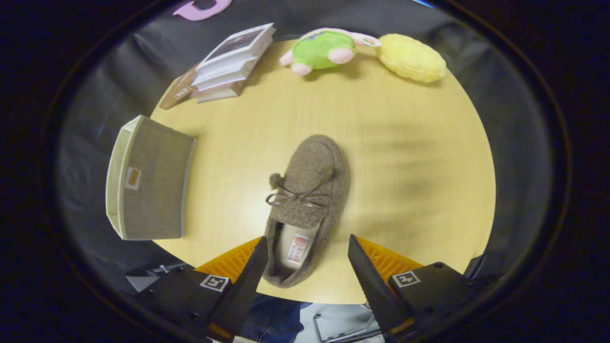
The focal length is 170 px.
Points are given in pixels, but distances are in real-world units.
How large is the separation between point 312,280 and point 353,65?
523 mm

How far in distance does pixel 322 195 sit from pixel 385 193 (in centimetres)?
11.3

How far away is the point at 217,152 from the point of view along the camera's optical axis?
32.6 centimetres

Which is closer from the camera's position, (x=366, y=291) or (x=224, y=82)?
(x=366, y=291)

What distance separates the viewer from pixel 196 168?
1.085 feet

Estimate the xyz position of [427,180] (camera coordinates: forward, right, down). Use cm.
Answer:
(22.3, 20.3, 1.6)

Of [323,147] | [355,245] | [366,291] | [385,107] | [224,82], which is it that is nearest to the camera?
[366,291]

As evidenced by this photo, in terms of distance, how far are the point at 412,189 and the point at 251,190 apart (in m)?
0.274

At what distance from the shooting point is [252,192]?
0.285 m

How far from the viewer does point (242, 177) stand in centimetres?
29.6

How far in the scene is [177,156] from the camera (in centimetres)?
29.8

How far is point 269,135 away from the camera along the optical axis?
306mm

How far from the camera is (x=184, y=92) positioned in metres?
0.373

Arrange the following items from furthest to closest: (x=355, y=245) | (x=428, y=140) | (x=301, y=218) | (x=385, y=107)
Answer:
1. (x=385, y=107)
2. (x=428, y=140)
3. (x=301, y=218)
4. (x=355, y=245)

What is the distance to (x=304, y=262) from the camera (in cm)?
18.8

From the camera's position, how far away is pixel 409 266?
7.5 cm

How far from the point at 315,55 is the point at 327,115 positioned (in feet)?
0.487

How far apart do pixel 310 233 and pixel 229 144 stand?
0.258 metres

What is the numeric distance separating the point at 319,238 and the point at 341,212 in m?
0.062

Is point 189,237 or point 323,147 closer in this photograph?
point 323,147

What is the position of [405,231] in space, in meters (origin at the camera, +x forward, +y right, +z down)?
(0.210, 0.157, 0.107)

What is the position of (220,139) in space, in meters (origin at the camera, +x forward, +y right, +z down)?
(0.333, -0.188, -0.082)

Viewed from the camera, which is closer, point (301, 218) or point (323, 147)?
point (301, 218)
